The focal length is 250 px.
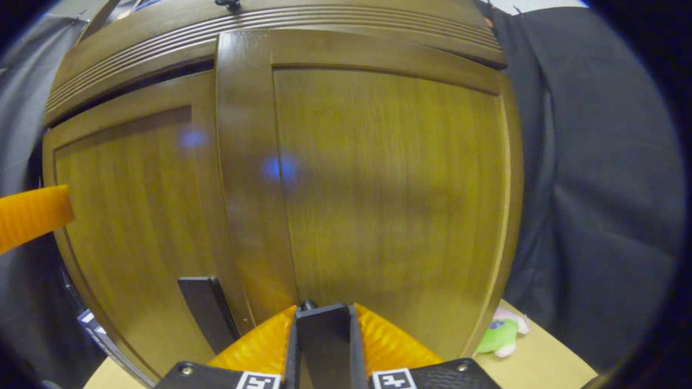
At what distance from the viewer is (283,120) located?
0.131 metres

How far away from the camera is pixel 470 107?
0.171m

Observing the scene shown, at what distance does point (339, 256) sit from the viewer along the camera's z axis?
15.6cm

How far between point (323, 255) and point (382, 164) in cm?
7.6

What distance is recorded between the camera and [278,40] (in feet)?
0.387

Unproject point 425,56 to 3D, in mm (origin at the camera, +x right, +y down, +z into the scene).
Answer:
(63, -119, 151)

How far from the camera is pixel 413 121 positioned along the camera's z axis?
15.6 centimetres

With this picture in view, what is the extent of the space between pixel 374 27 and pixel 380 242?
0.618ft

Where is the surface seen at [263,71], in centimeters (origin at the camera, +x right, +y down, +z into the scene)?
(-4.5, -8.2, 11.9)

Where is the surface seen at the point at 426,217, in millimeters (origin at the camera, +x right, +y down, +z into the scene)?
(61, 18, 174)

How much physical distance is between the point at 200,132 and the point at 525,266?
3.614 ft

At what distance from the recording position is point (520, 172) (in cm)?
20.4

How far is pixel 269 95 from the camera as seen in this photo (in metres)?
0.123

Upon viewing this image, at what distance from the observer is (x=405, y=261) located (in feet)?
0.578

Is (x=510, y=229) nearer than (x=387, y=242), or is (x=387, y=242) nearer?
(x=387, y=242)

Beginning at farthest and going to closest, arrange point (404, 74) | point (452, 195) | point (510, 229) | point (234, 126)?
1. point (510, 229)
2. point (452, 195)
3. point (404, 74)
4. point (234, 126)

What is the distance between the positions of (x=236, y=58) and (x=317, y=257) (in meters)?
0.151

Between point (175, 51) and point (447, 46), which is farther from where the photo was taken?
point (447, 46)

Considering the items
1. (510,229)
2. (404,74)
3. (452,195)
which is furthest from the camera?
(510,229)

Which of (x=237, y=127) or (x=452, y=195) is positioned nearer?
(x=237, y=127)

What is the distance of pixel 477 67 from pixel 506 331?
1.828 feet

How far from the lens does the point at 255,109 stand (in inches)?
4.80
